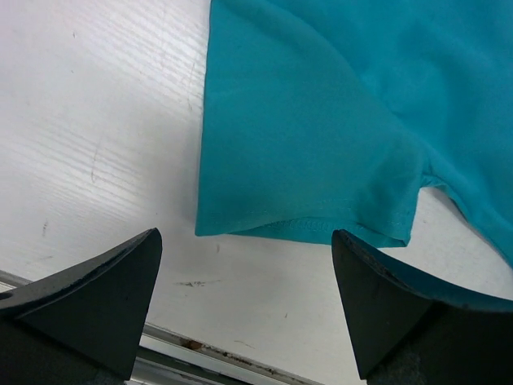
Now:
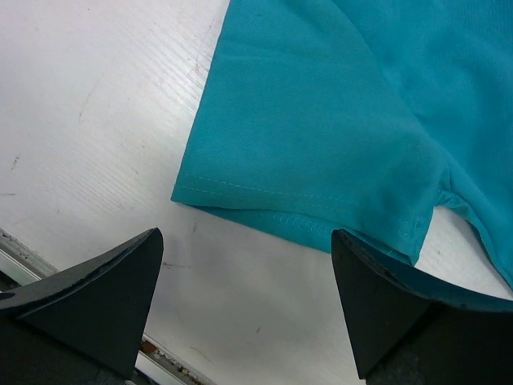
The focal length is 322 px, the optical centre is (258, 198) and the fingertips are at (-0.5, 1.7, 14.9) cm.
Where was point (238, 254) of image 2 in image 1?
[257, 261]
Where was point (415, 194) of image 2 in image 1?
[402, 187]
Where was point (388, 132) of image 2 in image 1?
[372, 134]
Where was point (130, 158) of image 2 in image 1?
[148, 203]
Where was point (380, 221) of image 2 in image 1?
[375, 212]
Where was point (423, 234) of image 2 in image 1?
[412, 218]
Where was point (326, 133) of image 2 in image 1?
[318, 145]
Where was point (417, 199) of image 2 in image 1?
[404, 192]
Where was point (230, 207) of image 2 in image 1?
[247, 228]
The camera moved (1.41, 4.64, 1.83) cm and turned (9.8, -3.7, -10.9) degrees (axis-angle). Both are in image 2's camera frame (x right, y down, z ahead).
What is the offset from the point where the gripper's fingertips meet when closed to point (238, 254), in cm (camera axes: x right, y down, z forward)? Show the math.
Match in image 1: (257, 261)
Lens distortion: small
With the camera's turn undone = (257, 261) rotated by (-9.8, 3.7, 10.9) degrees = (260, 321)
Shift in y = 321 − 254 = 67 px
Pixels from centre = 321 − 198 = 123 px
Depth = (focal length × move down − pixels from centre × move ahead) / shift = (322 × 4.64 − 123 × 1.83) / 67 = (1494.08 − 225.09) / 67 = 1268.99 / 67 = 18.9 cm
Right of the camera = (x − centre x) × depth / focal length = (238 − 258) × 18.9 / 322 = -1.2 cm
Down from the camera = (y − centre y) × depth / focal length = (254 − 198) × 18.9 / 322 = 3.3 cm
Offset = (right, down, depth) − fingertips = (-1.2, 3.3, 18.9) − (-0.5, 1.7, 14.9) = (-0.7, 1.6, 4.0) cm
If I closed now, would that point be between the fingertips? no
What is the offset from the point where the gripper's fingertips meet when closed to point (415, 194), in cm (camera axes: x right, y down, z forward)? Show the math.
Match in image 1: (402, 187)
Lens distortion: small
With the camera's turn undone = (402, 187) rotated by (-9.8, 3.7, 10.9) degrees = (424, 274)
Shift in y = 274 − 194 = 80 px
Pixels from centre = 274 − 198 = 76 px
Depth = (focal length × move down − pixels from centre × move ahead) / shift = (322 × 4.64 − 76 × 1.83) / 80 = (1494.08 − 139.08) / 80 = 1355 / 80 = 16.9 cm
Right of the camera ≈ 8.4 cm
Down from the camera ≈ -0.2 cm
Offset = (right, down, depth) − fingertips = (8.4, -0.2, 16.9) − (-0.5, 1.7, 14.9) = (8.9, -1.9, 2.0) cm
If I closed now, would that point be between the fingertips? no
